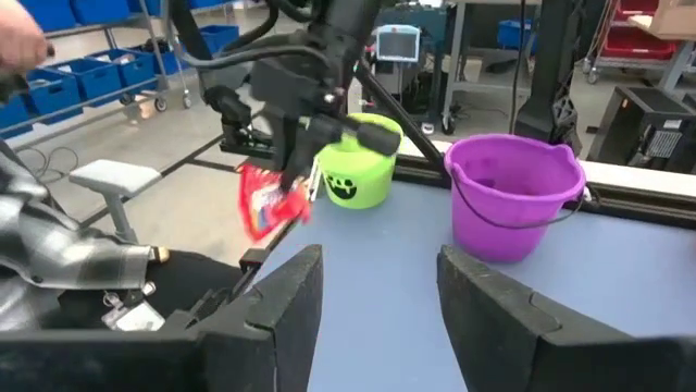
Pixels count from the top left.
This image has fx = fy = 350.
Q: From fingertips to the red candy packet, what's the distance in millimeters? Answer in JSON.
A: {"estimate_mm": 242}
